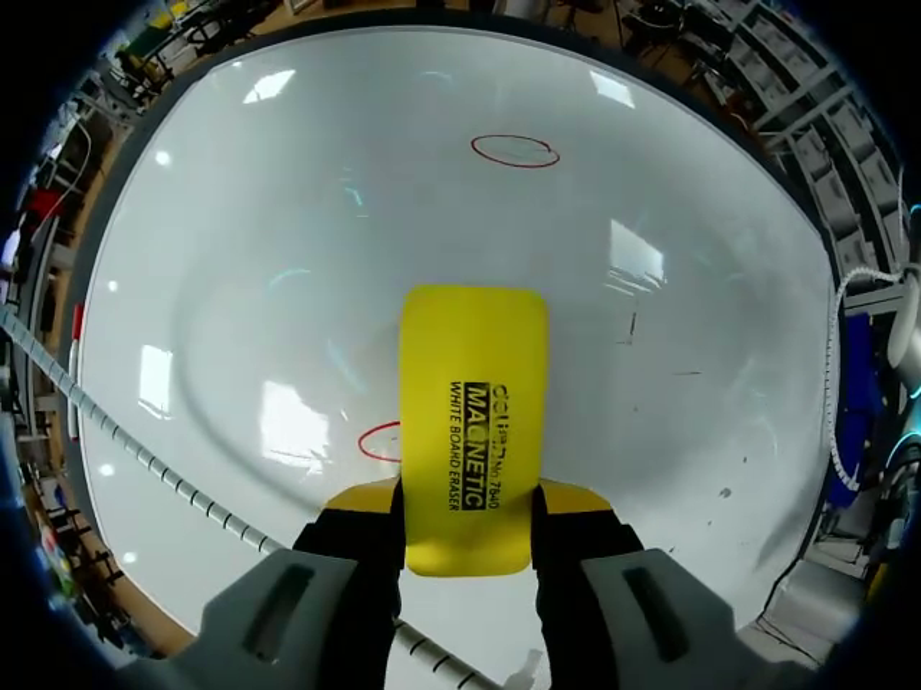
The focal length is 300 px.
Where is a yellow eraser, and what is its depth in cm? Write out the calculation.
Pixel: (471, 341)
Endpoints: (402, 431), (541, 431)
Apparent size = 541 - 402 = 139 px
Physical size ≈ 4.3 cm
Distance from the camera = focal length · physical size / apparent size = 300 · 4.3 / 139 = 9.3 cm
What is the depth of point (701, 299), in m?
0.139
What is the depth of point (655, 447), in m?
0.130
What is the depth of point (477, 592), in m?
0.117
